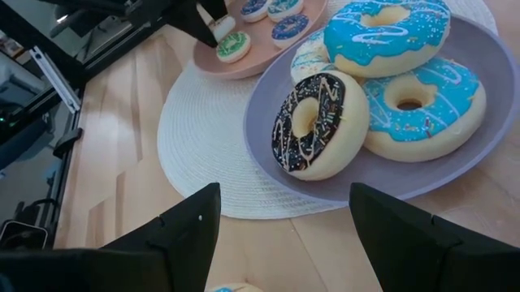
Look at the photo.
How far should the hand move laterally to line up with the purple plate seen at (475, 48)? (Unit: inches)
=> 5.7 inches to the right
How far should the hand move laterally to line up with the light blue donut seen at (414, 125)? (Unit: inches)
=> 3.3 inches to the right
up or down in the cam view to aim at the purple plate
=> Up
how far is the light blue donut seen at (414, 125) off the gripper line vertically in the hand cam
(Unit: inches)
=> 0.5 inches up
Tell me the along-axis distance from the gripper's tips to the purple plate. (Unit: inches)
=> 4.3 inches
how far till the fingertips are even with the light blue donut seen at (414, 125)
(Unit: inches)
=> 2.4 inches
